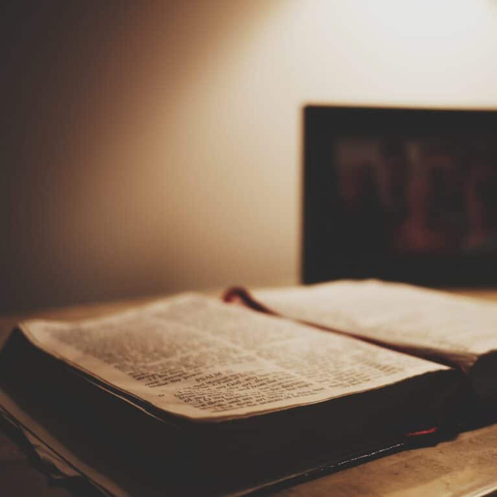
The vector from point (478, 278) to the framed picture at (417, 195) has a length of 0.09 metres.
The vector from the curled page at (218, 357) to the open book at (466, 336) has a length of 0.14 metres.
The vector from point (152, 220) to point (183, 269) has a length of 0.05 metres.
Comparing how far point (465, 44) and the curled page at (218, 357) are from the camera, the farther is point (465, 44).
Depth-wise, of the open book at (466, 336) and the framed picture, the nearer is the open book.
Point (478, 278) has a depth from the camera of 0.86 metres.
